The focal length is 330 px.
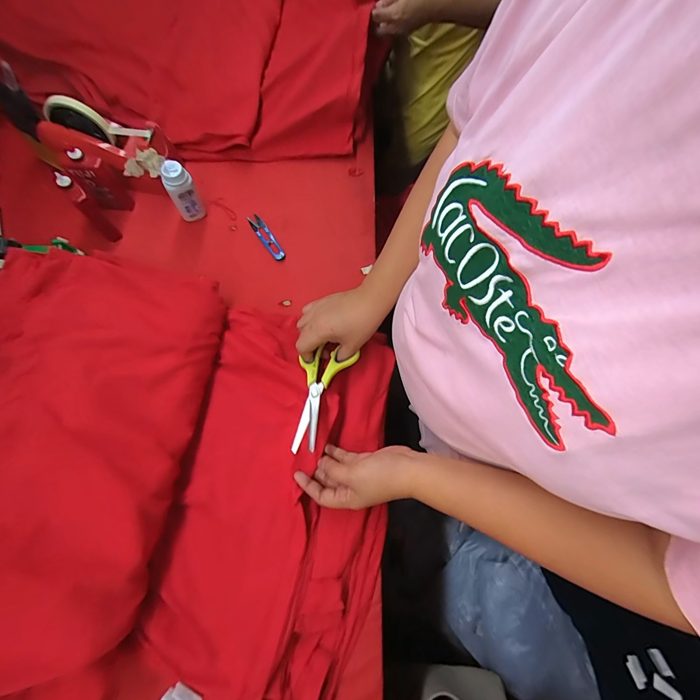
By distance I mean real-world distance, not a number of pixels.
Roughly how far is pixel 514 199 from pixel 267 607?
1.672 feet

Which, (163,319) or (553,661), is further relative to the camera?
(553,661)

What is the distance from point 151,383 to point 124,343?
59mm

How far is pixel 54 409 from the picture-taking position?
38.1cm

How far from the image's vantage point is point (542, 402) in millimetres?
207

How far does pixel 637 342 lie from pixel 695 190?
0.067 metres

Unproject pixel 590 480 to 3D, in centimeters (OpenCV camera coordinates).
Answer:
(14.5, 7.8, 20.1)

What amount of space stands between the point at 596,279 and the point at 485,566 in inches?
32.91

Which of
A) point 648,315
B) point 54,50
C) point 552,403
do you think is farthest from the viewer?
point 54,50

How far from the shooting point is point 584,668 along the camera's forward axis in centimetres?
64.3

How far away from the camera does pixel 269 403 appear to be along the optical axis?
1.615 ft

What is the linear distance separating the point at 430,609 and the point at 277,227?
3.200 feet

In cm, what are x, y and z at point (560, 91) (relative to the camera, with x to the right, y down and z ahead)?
(11.7, -14.3, 18.4)

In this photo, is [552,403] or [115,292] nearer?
[552,403]

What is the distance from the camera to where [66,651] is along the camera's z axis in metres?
0.321

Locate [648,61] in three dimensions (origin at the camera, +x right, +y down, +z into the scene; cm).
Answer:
(13.0, -12.6, 14.5)

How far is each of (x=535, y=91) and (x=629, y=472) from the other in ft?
0.733

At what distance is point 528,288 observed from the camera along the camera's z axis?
0.212 metres

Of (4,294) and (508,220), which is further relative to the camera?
(4,294)

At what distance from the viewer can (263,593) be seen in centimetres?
42.3

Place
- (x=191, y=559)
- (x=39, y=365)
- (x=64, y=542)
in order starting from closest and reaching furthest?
(x=64, y=542), (x=39, y=365), (x=191, y=559)

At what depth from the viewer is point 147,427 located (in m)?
0.420

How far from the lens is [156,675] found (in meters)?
0.405
